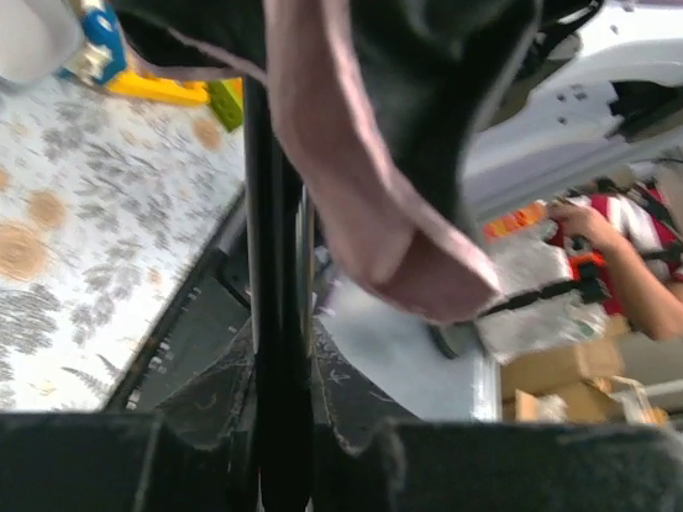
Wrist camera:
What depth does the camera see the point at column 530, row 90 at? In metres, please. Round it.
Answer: The camera is 0.28 metres from the point at column 530, row 90.
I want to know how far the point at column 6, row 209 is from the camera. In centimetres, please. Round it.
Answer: 34 centimetres, roughly.
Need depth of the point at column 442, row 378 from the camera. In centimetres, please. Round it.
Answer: It's about 79 centimetres away.
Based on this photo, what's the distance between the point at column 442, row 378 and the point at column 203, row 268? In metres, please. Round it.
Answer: About 0.46 metres, straight-line.
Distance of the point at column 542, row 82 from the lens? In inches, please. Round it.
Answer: About 11 inches.
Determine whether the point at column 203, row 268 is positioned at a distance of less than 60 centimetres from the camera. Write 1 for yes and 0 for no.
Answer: 1
